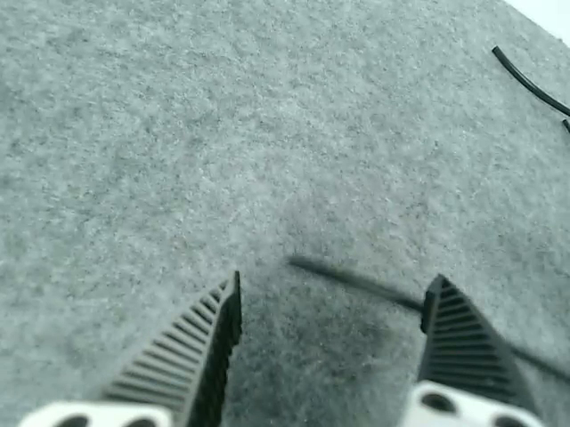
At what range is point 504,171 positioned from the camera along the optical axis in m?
0.269

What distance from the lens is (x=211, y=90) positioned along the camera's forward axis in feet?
0.682

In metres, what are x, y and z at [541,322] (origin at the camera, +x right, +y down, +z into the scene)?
(0.146, 0.061, 0.227)

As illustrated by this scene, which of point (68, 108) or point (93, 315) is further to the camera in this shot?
point (68, 108)

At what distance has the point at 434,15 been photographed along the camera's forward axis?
31.5 cm

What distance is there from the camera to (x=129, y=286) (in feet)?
0.520

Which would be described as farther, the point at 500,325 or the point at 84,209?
the point at 500,325

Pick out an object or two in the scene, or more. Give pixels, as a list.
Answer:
- thin black cable [356, 282]

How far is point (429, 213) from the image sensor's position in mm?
230

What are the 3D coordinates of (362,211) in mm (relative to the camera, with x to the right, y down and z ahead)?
(42, -2, 213)

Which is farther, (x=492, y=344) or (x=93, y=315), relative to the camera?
(x=93, y=315)

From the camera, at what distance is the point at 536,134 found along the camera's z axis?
0.984 ft

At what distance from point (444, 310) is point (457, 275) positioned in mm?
123

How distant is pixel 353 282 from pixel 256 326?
53 millimetres

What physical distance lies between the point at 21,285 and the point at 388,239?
165mm

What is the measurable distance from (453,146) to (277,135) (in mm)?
123

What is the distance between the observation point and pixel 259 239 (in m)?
0.186

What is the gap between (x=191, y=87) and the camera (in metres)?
0.204
